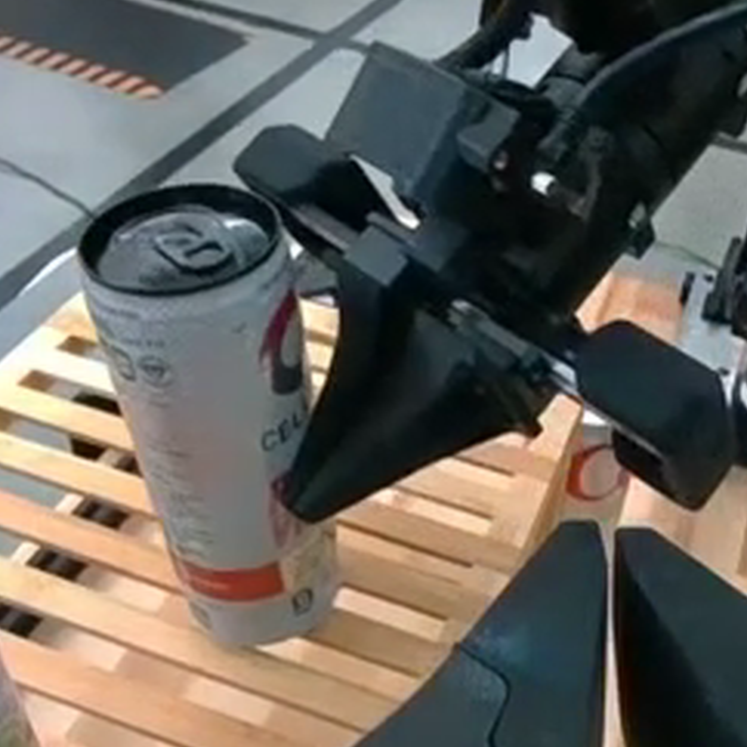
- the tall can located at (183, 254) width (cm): 5.2
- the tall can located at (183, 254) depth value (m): 0.270
